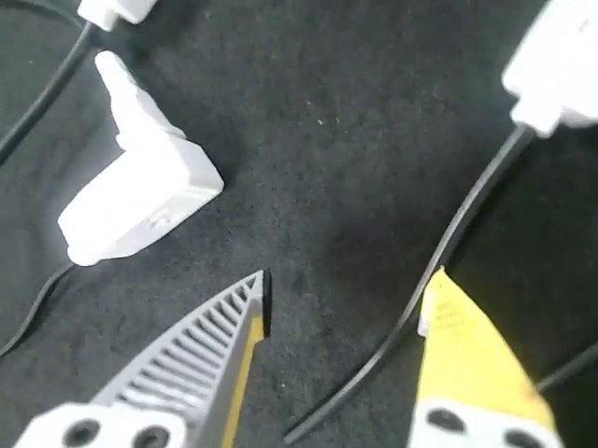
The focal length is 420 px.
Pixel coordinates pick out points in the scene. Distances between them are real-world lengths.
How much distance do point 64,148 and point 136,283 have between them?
0.066 m

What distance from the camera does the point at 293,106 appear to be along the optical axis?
15.3 cm

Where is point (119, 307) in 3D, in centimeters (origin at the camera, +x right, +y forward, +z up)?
(-7.3, 17.2, -3.4)

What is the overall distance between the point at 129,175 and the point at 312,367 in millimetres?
91

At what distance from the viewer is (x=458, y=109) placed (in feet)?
0.457

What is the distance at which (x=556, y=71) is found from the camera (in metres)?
0.114

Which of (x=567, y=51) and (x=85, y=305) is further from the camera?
(x=85, y=305)

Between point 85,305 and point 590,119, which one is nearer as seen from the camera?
point 590,119

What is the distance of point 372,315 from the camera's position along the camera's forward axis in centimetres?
14.6

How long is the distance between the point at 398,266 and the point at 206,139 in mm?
85

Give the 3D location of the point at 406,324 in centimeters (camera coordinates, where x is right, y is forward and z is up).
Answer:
(3.7, 14.3, -3.4)

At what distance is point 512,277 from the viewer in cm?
13.6

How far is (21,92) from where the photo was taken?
0.183m

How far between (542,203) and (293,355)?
9.7 centimetres

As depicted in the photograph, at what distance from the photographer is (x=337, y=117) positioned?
0.489ft

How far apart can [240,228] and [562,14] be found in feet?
0.386

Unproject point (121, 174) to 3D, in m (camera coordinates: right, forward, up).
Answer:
(-0.059, 0.140, 0.017)

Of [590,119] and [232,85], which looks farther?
[232,85]

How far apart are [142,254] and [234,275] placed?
4.0 cm

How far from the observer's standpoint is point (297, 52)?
0.152 metres

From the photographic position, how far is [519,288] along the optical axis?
0.135 metres
